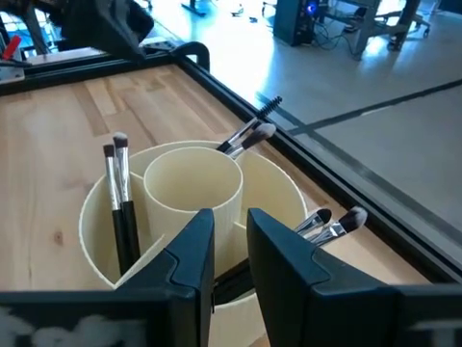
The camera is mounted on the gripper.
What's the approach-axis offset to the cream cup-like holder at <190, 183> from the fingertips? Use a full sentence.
Along the tool axis, the cream cup-like holder at <190, 183> sits beyond the tool tip by 4.4 in.

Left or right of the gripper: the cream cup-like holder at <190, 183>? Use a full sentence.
Measured against the claw, the cream cup-like holder at <190, 183> lies left.

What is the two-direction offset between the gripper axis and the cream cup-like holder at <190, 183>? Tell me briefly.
Shift 0.9 in left and 1.3 in down.

